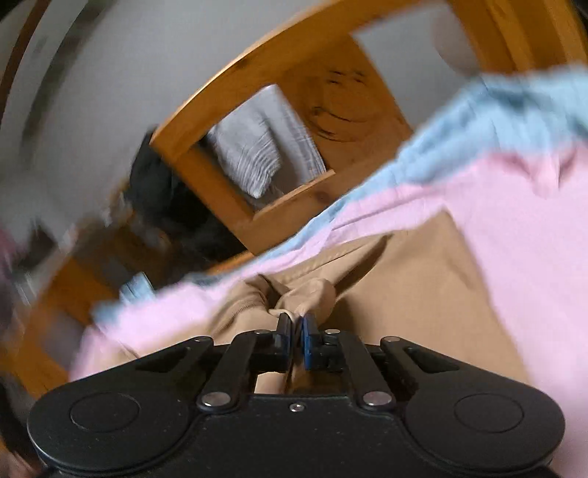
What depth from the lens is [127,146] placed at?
196.6cm

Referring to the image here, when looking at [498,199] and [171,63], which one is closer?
[498,199]

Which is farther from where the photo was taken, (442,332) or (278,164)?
(278,164)

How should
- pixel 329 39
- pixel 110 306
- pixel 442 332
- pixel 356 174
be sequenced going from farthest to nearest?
pixel 110 306
pixel 356 174
pixel 329 39
pixel 442 332

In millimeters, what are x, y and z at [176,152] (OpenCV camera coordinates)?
(-179, -153, 358)

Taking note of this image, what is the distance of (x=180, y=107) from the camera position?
0.318 metres

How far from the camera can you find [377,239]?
0.240 metres

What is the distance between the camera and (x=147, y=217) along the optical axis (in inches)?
31.54

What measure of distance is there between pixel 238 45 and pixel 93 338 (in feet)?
6.196

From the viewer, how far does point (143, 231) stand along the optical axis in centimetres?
87.8

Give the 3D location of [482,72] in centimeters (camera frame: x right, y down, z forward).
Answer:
(25.8, -25.7, 25.2)

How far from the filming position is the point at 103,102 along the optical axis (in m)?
1.682

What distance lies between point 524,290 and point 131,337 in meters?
0.537

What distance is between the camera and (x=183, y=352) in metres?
0.080

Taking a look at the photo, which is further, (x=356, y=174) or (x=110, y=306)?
(x=110, y=306)

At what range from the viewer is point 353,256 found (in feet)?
0.803

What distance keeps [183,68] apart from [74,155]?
156.1 cm

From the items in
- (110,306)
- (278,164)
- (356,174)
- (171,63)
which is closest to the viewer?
(356,174)

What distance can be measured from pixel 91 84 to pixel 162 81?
2.740 feet

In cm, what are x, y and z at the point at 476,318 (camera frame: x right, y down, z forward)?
(11.2, 3.9, 14.2)

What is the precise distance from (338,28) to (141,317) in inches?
21.02

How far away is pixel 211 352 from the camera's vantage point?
84 millimetres

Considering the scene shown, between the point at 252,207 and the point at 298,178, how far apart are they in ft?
1.374
